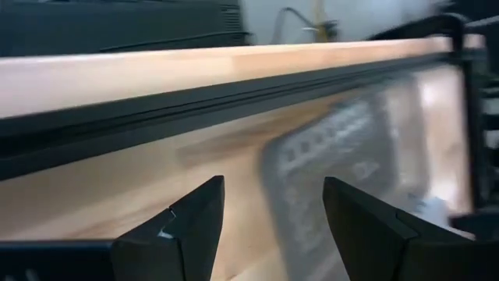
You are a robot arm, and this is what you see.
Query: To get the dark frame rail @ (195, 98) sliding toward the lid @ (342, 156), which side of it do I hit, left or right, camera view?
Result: left
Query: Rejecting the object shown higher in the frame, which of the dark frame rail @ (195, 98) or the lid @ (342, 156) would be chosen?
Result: the lid
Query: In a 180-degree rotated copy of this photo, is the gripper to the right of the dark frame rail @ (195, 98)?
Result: no
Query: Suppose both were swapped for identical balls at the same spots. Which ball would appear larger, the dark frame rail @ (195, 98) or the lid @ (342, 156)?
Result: the dark frame rail
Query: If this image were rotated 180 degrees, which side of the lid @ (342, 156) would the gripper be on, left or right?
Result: right
